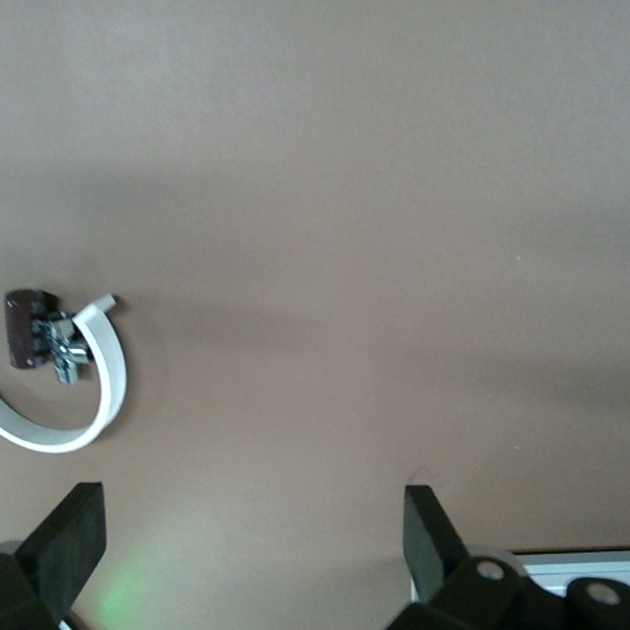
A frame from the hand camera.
| offset from gripper axis to the red button at (32, 328) | left by 19 cm; up by 3 cm |
| the white curved strip at (62, 439) L-R distance from jaws | left by 19 cm |
| approach-axis distance from the gripper tips to the white curved strip at (62, 439) | 28 cm |
